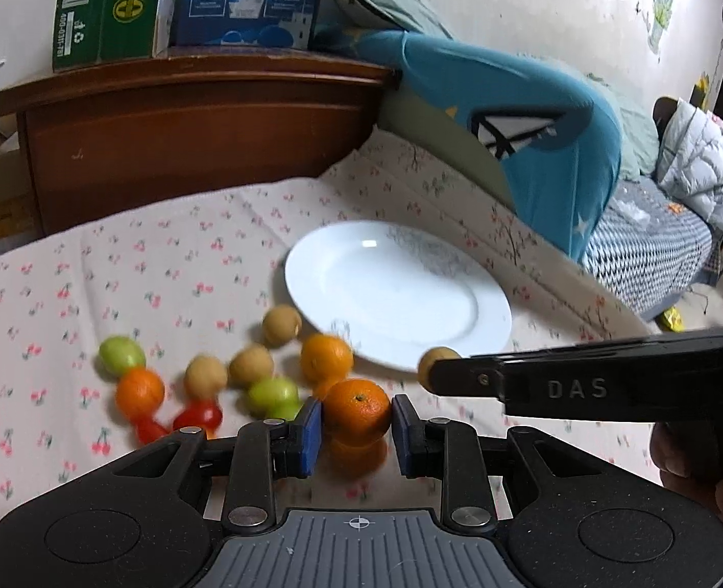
Not the pixel distance, the real one: how far is the point at x=585, y=156 from the point at x=223, y=86 (inches)?
14.9

In this picture, how far from the camera is the point at x=585, y=156 (inches)?
11.1

Figure out whether the point at x=42, y=309 or the point at x=649, y=314 is nearer the camera.
point at x=42, y=309

